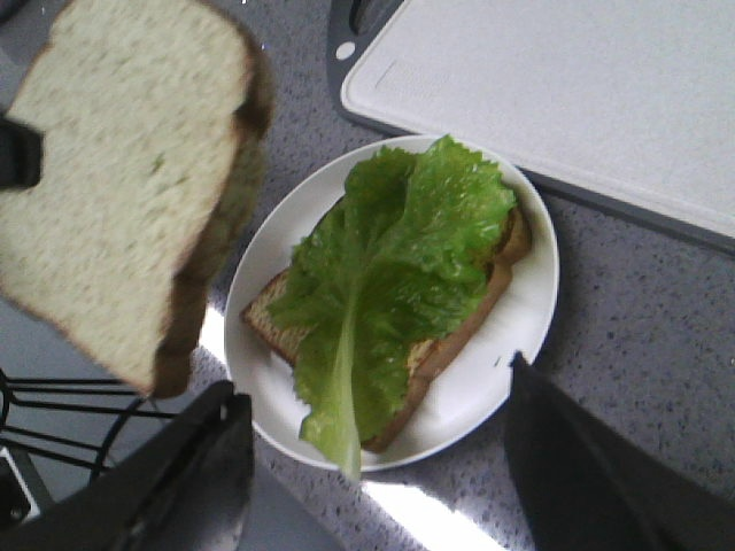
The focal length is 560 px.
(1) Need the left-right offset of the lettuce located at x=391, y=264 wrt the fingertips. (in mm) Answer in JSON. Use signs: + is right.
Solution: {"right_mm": 8}
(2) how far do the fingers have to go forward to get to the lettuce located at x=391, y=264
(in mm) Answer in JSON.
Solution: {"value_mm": 139}
